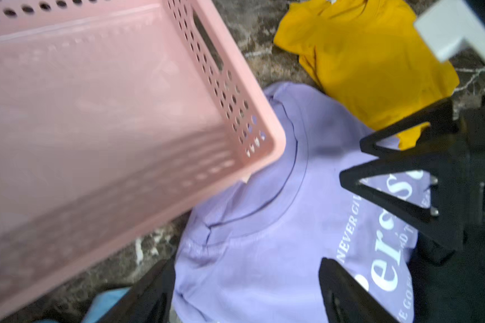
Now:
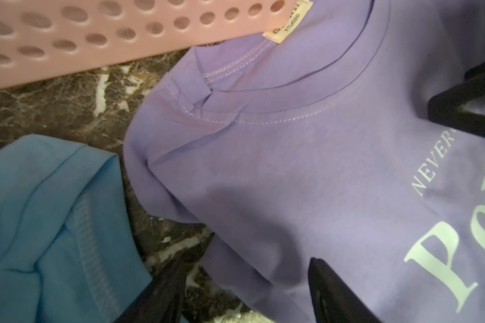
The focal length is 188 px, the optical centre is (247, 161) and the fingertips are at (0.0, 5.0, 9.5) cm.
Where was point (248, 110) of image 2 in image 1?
[235, 235]
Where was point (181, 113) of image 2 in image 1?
[197, 257]
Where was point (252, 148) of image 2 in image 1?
[240, 264]
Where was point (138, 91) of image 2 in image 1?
[162, 238]
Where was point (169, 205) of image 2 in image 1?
[199, 317]
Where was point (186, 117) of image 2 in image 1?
[200, 259]
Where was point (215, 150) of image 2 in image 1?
[218, 271]
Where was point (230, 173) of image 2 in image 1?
[229, 285]
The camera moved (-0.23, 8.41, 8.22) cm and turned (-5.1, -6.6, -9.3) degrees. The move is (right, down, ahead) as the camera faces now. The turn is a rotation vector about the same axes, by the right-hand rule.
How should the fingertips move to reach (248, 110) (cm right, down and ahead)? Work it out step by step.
Match in image 1: (235, 235)
Lens distortion: small, but non-square pixels can throw off triangulation
Estimated depth: about 11.5 cm
Right of the camera: about 0.1 cm
Down from the camera: about -2.9 cm
Offset = (right, down, depth) - fingertips = (0.1, -2.9, 11.5) - (0.0, 5.0, 9.5) = (0.1, -7.9, 2.0) cm
Would the fingertips close on that exact spot? no
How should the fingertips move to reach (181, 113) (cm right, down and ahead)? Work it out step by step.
Match in image 1: (197, 257)
Lens distortion: small, but non-square pixels can throw off triangulation
Estimated depth: about 10.9 cm
Right of the camera: about -3.8 cm
Down from the camera: about -2.6 cm
Offset = (right, down, depth) - fingertips = (-3.8, -2.6, 10.9) - (0.0, 5.0, 9.5) = (-3.8, -7.6, 1.4) cm
Would the fingertips close on that exact spot? no
